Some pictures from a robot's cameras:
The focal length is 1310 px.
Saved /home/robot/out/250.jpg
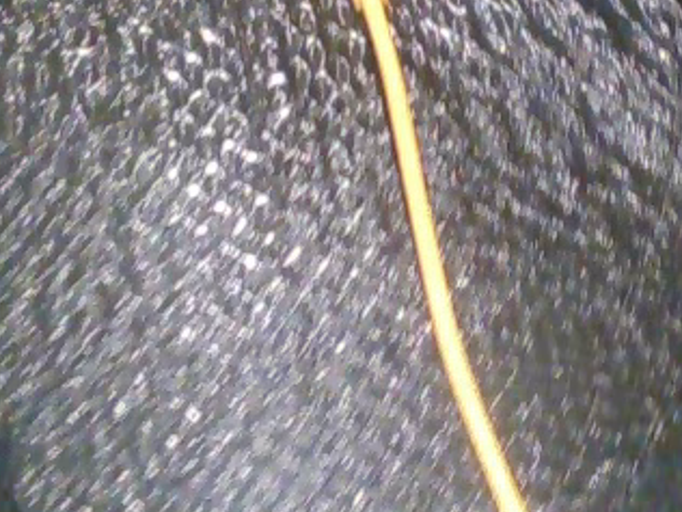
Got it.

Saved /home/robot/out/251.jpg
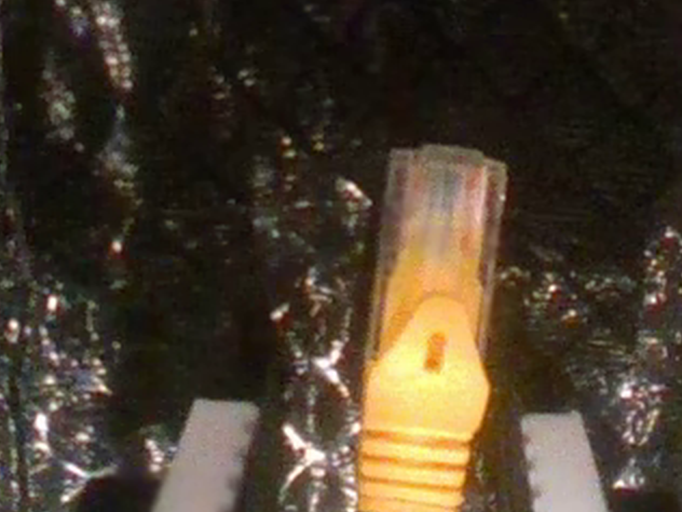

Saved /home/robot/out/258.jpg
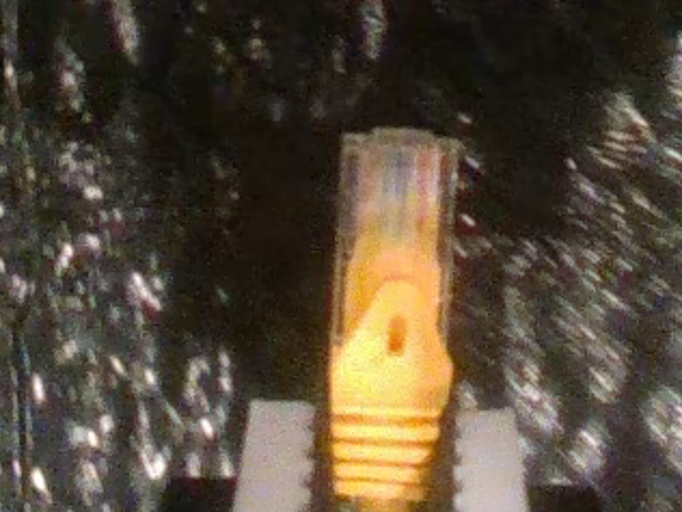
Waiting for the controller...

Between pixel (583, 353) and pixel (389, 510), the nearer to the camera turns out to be pixel (389, 510).
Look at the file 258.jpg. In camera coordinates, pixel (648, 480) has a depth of 16 centimetres.
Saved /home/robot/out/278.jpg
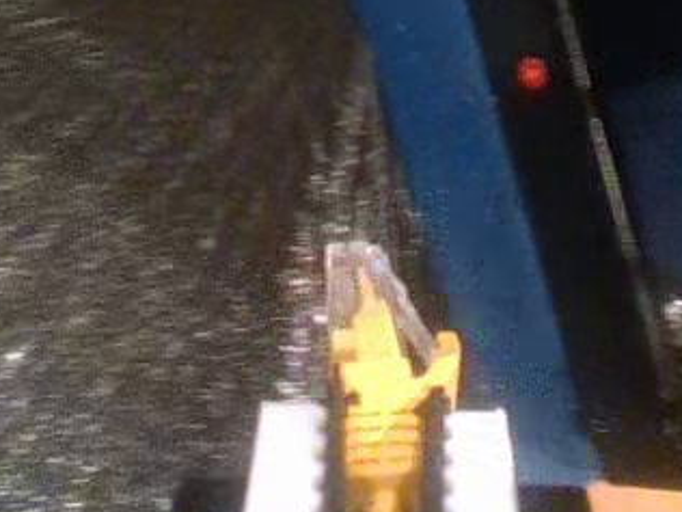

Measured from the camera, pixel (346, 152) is 37 centimetres away.
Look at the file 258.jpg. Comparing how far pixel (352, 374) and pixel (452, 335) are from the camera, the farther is pixel (452, 335).
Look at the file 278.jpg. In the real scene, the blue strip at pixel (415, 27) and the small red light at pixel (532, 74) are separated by 5 centimetres, point to point.
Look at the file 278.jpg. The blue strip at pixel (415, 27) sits 40 centimetres from the camera.
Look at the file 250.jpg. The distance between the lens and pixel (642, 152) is 40 centimetres.
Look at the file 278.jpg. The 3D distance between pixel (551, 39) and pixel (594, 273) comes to 8 centimetres.
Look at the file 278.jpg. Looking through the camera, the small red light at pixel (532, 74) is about 43 centimetres away.
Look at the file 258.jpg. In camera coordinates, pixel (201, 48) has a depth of 13 centimetres.
